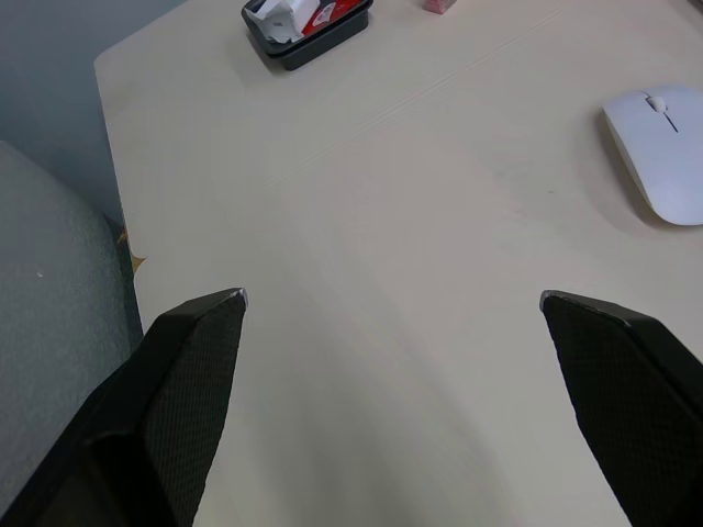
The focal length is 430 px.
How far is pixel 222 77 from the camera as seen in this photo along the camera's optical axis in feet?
1.611

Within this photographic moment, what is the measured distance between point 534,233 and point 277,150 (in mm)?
235

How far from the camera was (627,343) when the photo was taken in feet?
0.232

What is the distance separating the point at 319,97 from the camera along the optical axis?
0.414 m

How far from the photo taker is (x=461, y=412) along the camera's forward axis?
23.5cm

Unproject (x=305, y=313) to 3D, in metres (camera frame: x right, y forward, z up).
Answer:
(-0.032, 0.301, -0.035)

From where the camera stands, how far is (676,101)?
278mm

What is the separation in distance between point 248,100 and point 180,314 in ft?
1.377

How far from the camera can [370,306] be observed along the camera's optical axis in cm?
28.7

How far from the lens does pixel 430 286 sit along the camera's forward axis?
0.919 feet

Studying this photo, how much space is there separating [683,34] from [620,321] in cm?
35.4

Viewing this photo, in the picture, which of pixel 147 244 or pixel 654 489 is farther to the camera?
pixel 147 244

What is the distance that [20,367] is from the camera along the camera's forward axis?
0.252 m

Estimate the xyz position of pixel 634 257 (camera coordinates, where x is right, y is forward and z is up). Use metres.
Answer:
(0.162, 0.247, 0.003)

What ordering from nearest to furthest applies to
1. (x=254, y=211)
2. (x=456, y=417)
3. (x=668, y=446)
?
(x=668, y=446)
(x=456, y=417)
(x=254, y=211)

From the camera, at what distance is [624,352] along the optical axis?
71 mm

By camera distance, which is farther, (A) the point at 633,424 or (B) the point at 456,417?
(B) the point at 456,417

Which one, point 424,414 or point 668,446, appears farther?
point 424,414

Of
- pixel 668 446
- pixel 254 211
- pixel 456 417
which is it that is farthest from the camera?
pixel 254 211

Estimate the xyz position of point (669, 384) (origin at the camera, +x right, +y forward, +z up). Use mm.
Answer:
(45, 61, -17)

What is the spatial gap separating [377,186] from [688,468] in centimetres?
29.1

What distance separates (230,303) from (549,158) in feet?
0.897

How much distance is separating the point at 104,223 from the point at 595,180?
422 mm
